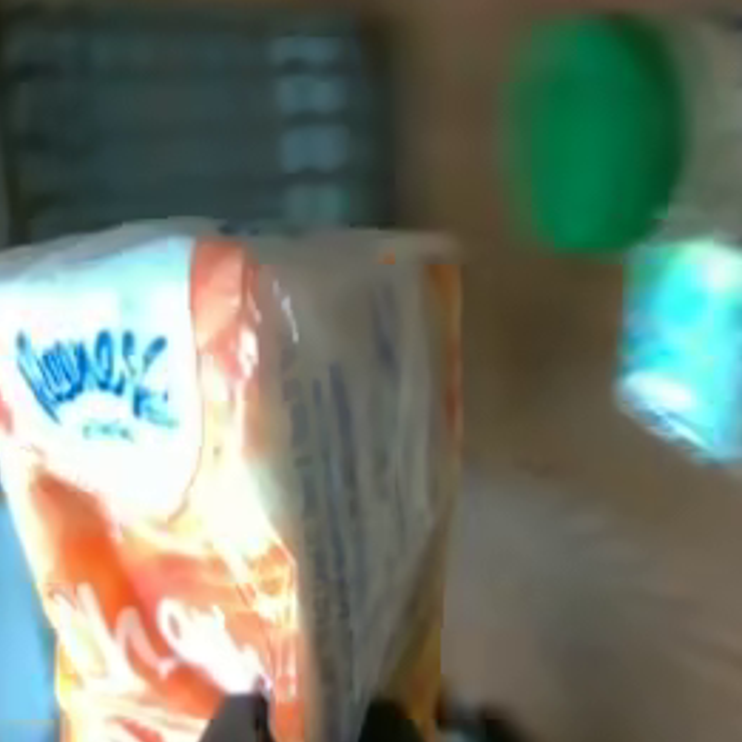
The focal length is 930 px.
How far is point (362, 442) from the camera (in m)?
0.078
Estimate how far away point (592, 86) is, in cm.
23.9
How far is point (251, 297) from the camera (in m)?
0.071
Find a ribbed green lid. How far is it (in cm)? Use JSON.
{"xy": [598, 126], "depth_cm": 23.9}
